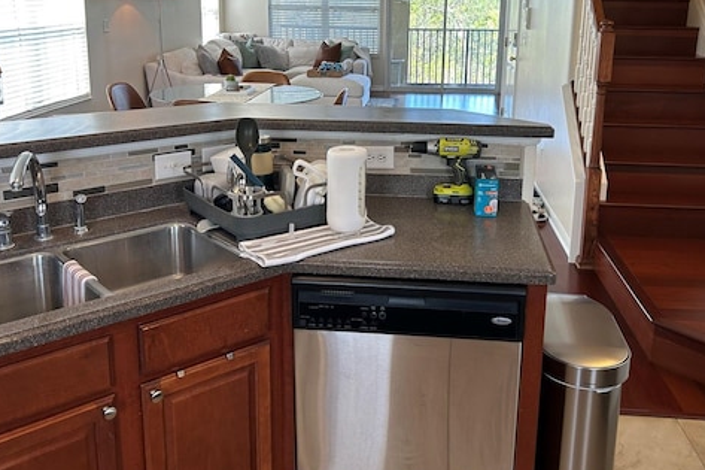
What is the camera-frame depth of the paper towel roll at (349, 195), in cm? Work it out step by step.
Opposite edges: (346, 145), (346, 234)
True size across the view ≈ 24.1 cm
Size in the image = 234 - 145 = 89 px
Focal length ≈ 680 px
Distance = focal length * true size / size in the image = 680 * 24.1 / 89 = 184.1 cm
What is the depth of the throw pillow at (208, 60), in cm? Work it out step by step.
Opposite edges: (203, 46), (210, 75)
True size across the view ≈ 36.6 cm
Size in the image = sqrt((210 - 203)^2 + (75 - 46)^2) = 30 px
Distance = focal length * true size / size in the image = 680 * 36.6 / 30 = 829.6 cm
